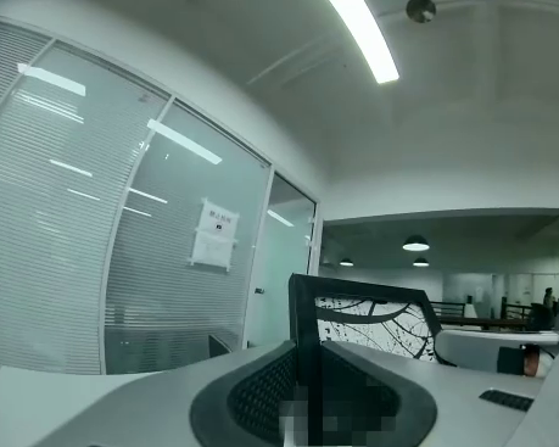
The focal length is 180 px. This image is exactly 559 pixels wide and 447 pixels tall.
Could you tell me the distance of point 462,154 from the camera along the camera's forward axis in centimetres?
161.3

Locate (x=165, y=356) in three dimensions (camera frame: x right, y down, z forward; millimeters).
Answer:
(-867, 910, 1032)

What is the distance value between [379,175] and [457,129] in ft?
4.284

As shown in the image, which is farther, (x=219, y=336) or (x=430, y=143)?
(x=430, y=143)

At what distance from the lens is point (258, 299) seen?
110.22 inches

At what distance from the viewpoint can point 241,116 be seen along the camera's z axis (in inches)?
71.30

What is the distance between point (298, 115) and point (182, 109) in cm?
166.3

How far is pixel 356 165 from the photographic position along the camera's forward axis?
2706 mm

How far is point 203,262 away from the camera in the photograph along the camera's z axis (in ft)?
4.581

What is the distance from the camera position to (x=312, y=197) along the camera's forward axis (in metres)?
2.597

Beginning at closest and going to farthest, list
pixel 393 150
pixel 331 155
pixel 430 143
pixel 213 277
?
pixel 213 277
pixel 430 143
pixel 393 150
pixel 331 155

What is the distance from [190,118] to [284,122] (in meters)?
1.244

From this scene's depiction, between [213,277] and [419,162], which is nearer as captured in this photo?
[213,277]

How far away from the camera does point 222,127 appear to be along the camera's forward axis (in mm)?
1604

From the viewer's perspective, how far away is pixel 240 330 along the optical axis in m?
1.528

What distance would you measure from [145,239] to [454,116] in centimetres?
373.6

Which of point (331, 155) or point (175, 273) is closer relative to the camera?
point (175, 273)

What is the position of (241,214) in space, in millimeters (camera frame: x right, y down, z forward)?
(-347, -81, 1711)

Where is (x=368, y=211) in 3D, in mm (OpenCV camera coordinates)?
(1177, -190, 2301)

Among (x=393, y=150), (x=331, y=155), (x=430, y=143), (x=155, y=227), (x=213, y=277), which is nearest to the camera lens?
(x=155, y=227)

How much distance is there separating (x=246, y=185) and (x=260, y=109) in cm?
96.7

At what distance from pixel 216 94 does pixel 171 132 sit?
2.089 feet

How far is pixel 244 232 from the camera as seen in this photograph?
1710 millimetres
